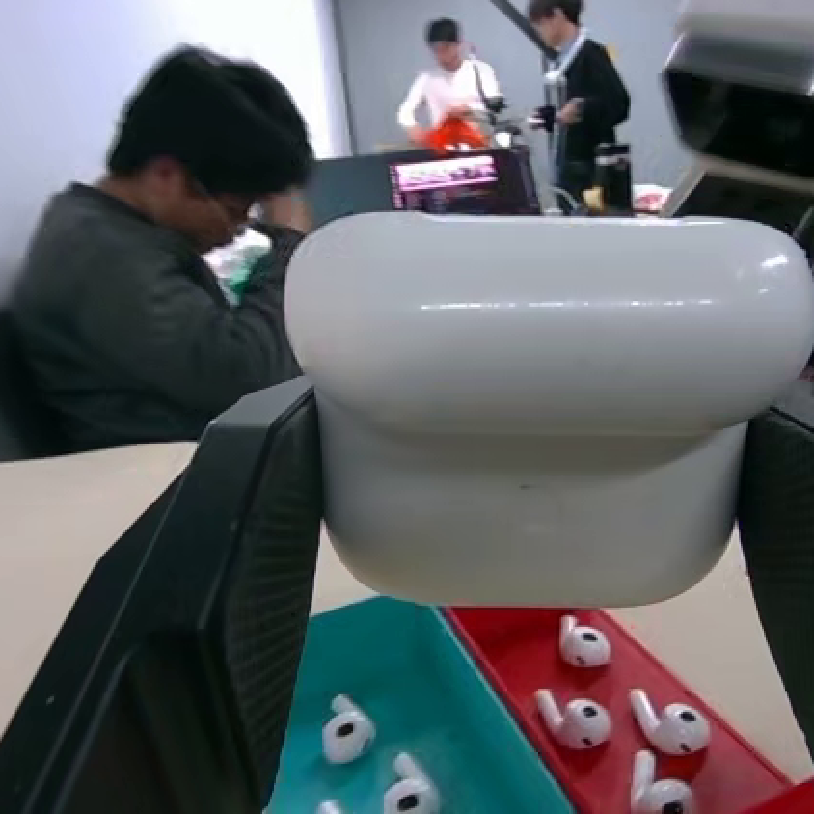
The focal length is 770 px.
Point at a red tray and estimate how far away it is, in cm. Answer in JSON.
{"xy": [739, 770], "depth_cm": 28.1}
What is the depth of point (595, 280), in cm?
7.9
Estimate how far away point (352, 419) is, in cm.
8.7
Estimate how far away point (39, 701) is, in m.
0.058
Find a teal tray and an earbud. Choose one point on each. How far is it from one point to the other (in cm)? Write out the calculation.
Teal tray: at (452, 712), depth ≈ 31.3 cm
Earbud: at (679, 732), depth ≈ 28.6 cm
Offset in the image plane ≈ 8.6 cm
Depth offset = 31.3 - 28.6 = 2.7 cm
Straight-line distance = √(offset in the image plane² + depth offset²) = √(8.6² + 2.7²) = 9.0 cm
